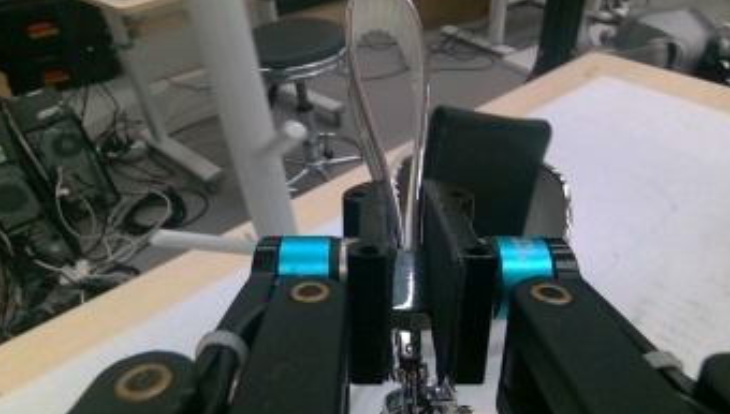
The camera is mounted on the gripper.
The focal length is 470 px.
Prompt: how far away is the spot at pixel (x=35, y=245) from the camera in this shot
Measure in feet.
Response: 4.2ft

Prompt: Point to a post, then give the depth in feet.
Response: (x=230, y=89), 0.6ft

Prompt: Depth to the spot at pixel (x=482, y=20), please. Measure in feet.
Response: 9.1ft

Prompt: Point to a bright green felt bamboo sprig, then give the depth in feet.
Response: I can't spot any bright green felt bamboo sprig.

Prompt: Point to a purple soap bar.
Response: The camera can't see the purple soap bar from here.

